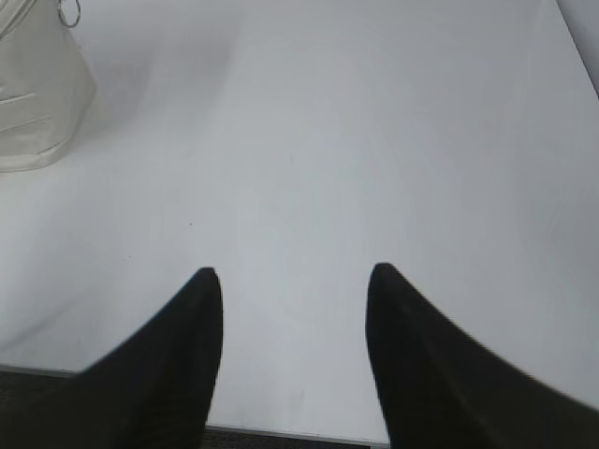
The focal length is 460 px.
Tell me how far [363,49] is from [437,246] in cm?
25.3

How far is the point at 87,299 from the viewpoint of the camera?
1.122 ft

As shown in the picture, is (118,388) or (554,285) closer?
(118,388)

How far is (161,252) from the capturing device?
365 mm

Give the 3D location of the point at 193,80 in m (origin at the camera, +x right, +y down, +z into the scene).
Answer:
(-0.112, -0.131, 0.477)

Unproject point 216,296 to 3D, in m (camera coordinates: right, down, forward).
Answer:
(-0.020, 0.021, 0.109)

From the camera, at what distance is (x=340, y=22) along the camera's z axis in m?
0.54

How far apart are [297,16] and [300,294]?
1.150ft

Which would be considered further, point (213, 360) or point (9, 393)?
point (9, 393)

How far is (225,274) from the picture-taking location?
13.94 inches

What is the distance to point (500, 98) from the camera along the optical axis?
46.7 centimetres

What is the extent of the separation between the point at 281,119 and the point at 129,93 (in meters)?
0.16

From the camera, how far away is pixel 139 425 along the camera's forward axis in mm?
61

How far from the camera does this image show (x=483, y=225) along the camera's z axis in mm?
381

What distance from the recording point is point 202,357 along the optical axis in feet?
0.32

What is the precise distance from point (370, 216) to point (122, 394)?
1.080ft

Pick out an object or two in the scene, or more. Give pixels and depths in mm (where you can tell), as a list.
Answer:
- bag [37, 94]: 365 mm
- metal ring [68, 12]

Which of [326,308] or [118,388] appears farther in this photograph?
[326,308]
